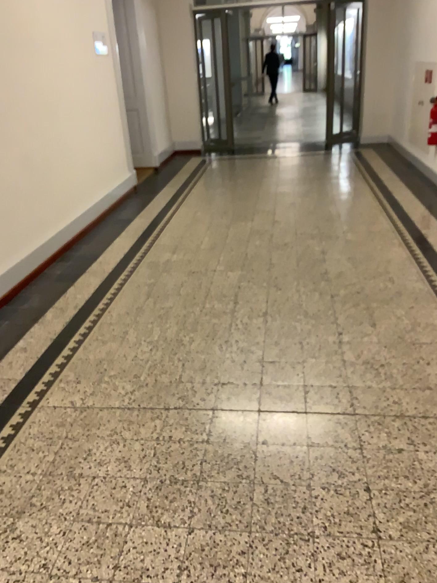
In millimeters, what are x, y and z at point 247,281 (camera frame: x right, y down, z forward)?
(203, -72, 3457)

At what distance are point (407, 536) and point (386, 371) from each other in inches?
36.1

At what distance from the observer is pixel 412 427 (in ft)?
6.61

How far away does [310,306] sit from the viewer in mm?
3048

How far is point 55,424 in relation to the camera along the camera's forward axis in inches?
85.7

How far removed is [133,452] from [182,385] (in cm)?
47

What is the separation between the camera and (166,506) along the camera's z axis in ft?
5.69

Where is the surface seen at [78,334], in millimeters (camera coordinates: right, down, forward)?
(-823, 252, 2911)

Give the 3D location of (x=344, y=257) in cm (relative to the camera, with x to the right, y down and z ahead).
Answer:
(95, -25, 373)

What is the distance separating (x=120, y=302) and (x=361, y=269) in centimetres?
170

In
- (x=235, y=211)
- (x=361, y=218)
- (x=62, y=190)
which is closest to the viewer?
(x=62, y=190)

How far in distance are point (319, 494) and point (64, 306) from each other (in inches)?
84.6

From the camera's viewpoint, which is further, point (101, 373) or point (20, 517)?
point (101, 373)

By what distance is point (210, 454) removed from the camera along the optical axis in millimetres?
1946

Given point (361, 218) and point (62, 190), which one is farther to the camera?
point (361, 218)

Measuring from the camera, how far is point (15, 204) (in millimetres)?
3510

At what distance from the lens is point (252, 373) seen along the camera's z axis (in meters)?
2.43

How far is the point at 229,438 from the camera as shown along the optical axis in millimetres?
2024

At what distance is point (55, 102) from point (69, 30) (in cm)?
86

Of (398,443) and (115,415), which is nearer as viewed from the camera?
(398,443)

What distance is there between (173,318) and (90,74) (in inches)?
124

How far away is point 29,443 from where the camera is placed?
2077mm

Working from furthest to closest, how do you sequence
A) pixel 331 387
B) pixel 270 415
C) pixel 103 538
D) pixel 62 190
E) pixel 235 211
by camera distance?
pixel 235 211
pixel 62 190
pixel 331 387
pixel 270 415
pixel 103 538
